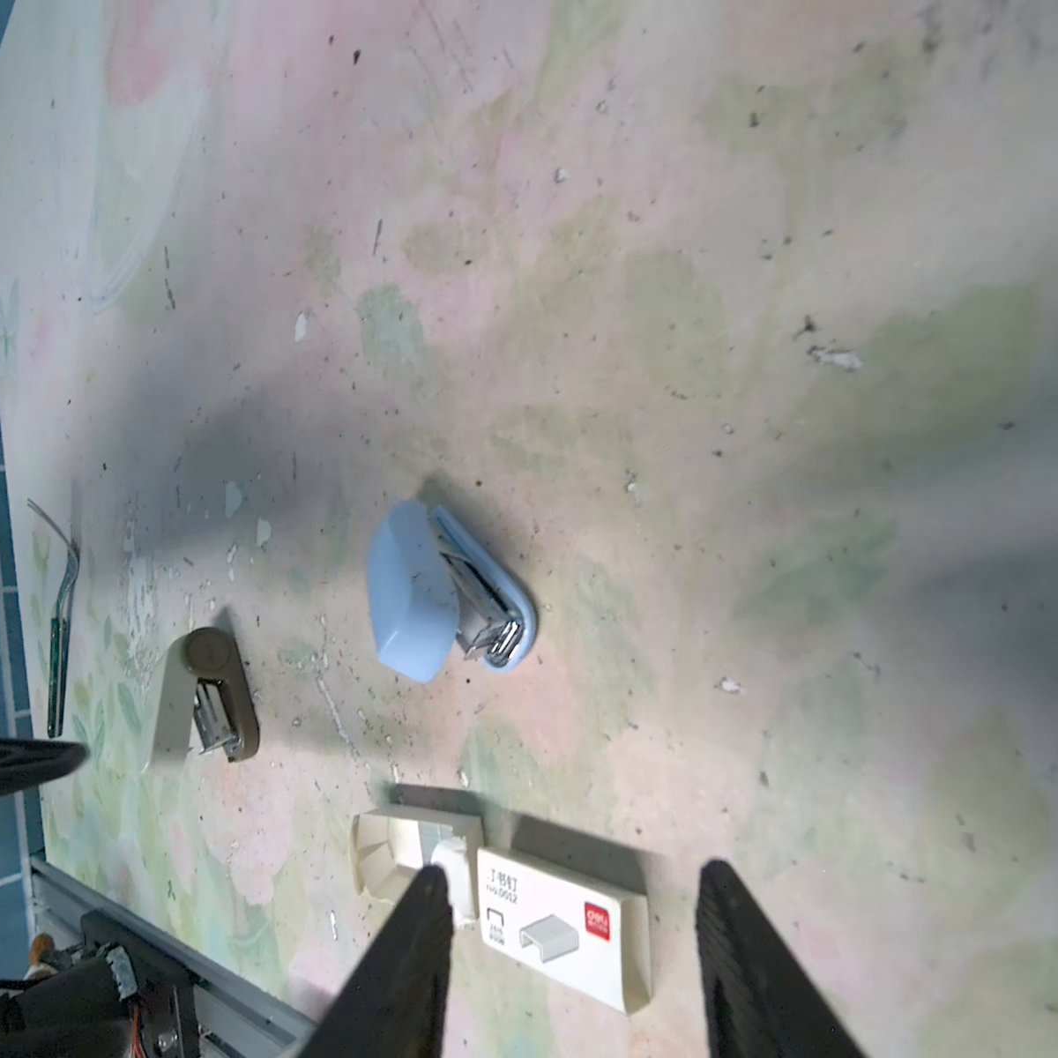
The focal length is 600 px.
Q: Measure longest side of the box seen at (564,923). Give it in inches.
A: It's 2 inches long.
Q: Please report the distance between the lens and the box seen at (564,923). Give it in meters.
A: Maybe 0.17 meters.
